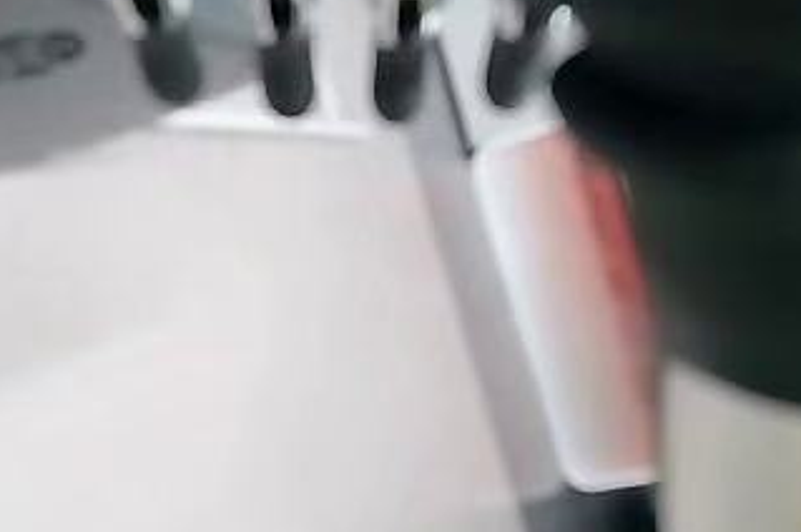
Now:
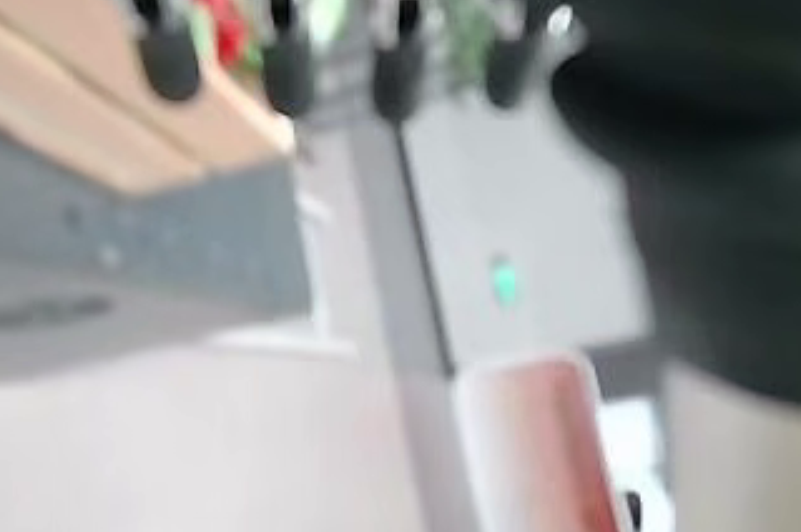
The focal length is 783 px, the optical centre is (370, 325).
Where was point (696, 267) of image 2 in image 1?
on the gripper
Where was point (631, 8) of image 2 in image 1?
on the gripper
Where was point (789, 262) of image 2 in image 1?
on the gripper
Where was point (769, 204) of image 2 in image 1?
on the gripper
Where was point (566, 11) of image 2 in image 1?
on the gripper
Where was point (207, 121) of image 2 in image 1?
out of view
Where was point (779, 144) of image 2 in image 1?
on the gripper
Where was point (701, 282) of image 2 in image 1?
on the gripper
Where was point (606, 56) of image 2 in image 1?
on the gripper
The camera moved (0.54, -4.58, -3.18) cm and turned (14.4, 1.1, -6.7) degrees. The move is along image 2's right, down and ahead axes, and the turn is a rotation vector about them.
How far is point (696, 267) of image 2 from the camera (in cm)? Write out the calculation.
In image 1: it moves with the camera, so can't triangulate
Depth ≈ 7.9 cm
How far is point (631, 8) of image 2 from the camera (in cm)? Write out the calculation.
In image 1: it moves with the camera, so can't triangulate
Depth ≈ 6.4 cm
